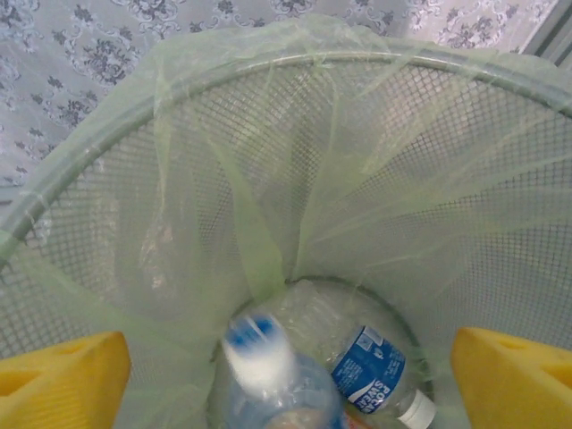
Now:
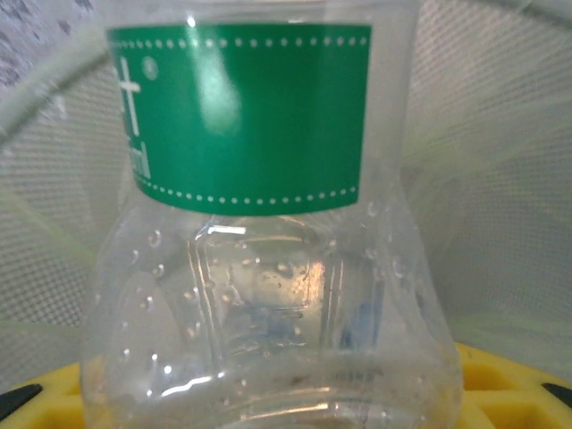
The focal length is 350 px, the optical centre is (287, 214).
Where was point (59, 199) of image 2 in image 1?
[93, 264]
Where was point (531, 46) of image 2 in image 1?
[557, 140]
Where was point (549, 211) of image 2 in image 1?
[554, 279]
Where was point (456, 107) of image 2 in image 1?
[476, 177]
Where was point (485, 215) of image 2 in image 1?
[489, 270]
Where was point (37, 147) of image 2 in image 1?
[76, 214]
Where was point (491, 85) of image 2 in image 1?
[514, 165]
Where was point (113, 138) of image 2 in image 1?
[147, 195]
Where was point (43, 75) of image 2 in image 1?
[86, 138]
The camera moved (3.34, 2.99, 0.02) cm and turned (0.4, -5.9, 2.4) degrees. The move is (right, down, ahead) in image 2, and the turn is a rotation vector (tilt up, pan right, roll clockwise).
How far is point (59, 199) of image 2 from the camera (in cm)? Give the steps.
Match in image 1: (93, 264)
Lens distortion: small
Corrected for the turn = (93, 264) rotated by (-0.4, 5.9, -2.4) degrees = (140, 271)
Disparity in x = 140 - 59 = 81 px
Pixels from centre = 140 - 287 = -147 px
Depth = (focal length * move right - pixels from centre * move ahead) / disparity = (350 * 3.34 - (-147) * 0.02) / 81 = (1169 - (-2.94)) / 81 = 1171.94 / 81 = 14.5 cm
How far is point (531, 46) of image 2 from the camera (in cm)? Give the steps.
Match in image 1: (557, 140)
Lens distortion: small
Corrected for the turn = (557, 140) rotated by (-0.4, 5.9, -2.4) degrees = (615, 123)
Disparity in x = 615 - 531 = 84 px
Pixels from centre = 615 - 287 = 328 px
Depth = (focal length * move right - pixels from centre * move ahead) / disparity = (350 * 3.34 - 328 * 0.02) / 84 = (1169 - 6.56) / 84 = 1162.44 / 84 = 13.8 cm
